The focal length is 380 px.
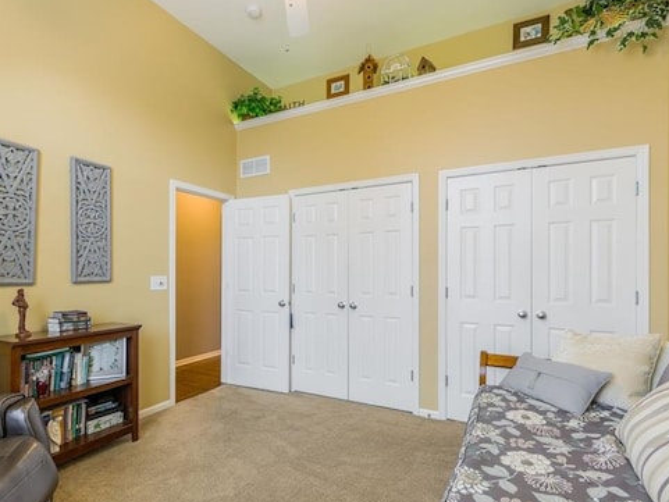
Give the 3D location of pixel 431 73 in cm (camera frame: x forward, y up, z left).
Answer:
(349, 155, -83)

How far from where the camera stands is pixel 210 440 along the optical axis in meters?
2.69

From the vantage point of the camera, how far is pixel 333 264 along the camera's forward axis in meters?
3.76

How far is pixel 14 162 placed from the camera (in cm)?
227

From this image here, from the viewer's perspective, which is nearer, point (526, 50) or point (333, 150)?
point (526, 50)

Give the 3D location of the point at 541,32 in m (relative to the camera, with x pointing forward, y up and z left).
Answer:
(3.35, 1.78, -1.67)

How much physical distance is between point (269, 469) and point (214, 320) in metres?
3.55

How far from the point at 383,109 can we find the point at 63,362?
129 inches

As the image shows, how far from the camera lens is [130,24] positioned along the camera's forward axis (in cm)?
309

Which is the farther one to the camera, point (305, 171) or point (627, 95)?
point (305, 171)

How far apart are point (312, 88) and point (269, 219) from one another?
5.81 ft

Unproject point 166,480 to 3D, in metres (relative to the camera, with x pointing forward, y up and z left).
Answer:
(2.13, -1.35, 1.00)

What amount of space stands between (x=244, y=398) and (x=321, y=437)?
45.2 inches

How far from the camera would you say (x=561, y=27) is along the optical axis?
2936 millimetres

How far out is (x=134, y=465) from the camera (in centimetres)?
229

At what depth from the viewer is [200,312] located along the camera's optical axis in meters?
5.27

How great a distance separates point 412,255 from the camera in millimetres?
3427

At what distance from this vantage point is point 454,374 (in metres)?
3.25

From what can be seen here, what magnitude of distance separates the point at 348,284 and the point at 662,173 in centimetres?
239

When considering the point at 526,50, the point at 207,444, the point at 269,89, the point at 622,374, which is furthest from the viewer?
the point at 269,89

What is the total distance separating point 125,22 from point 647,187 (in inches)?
161

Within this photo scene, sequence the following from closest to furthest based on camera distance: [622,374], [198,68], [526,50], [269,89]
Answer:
[622,374] < [526,50] < [198,68] < [269,89]

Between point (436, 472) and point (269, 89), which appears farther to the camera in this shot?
point (269, 89)
